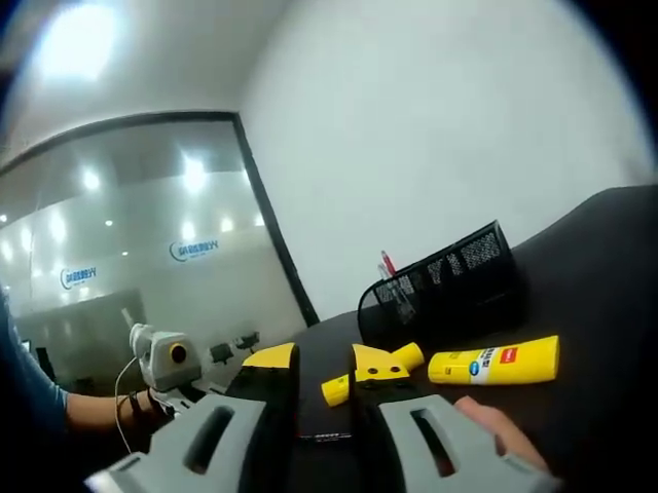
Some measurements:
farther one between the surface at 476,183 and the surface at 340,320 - The surface at 340,320.
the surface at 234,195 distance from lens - 43.7 inches.
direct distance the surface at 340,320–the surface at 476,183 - 25.2 inches.
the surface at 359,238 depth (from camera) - 30.2 inches.
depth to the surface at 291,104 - 35.0 inches.
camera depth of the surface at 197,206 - 37.8 inches.
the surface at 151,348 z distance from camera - 6.4 inches.
